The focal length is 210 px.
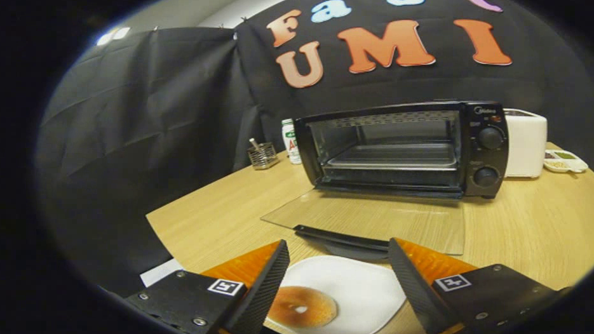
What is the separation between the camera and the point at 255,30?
111.7cm

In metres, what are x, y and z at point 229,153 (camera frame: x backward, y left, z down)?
(-1.409, 0.482, -0.105)

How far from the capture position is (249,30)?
113.4cm

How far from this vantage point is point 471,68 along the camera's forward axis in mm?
529

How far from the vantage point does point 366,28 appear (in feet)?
2.39

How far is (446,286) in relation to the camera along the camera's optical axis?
0.183 ft

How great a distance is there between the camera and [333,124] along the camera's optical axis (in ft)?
1.17

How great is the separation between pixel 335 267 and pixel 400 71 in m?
0.93

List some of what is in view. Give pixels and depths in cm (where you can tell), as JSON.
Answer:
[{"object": "bottle", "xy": [290, 141]}, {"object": "white appliance", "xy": [525, 141]}, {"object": "toaster oven", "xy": [407, 147], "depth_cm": 40.7}, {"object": "round browned bagel", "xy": [302, 307]}, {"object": "worktop", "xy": [534, 220]}, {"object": "white plate", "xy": [356, 290], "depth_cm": 17.4}]

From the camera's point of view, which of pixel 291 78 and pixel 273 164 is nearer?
pixel 273 164

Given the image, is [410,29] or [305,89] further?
[305,89]

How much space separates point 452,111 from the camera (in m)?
0.21

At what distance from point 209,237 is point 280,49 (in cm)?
122.1

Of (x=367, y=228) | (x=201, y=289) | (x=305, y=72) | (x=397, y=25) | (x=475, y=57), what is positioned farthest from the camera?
(x=305, y=72)

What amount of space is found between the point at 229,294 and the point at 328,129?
400mm

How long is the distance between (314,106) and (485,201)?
3.514 ft

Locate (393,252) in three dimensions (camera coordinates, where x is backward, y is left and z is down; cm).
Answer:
(-12.0, -6.4, 6.8)

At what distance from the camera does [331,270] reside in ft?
0.70
